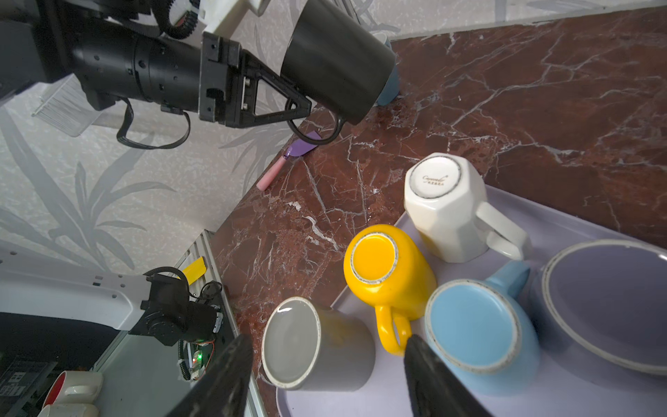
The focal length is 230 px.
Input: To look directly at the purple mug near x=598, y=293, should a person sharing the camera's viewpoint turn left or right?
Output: right
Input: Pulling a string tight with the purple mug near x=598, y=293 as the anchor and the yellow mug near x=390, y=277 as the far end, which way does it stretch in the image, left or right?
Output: left
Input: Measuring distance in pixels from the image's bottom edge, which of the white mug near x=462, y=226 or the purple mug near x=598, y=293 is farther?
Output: the white mug
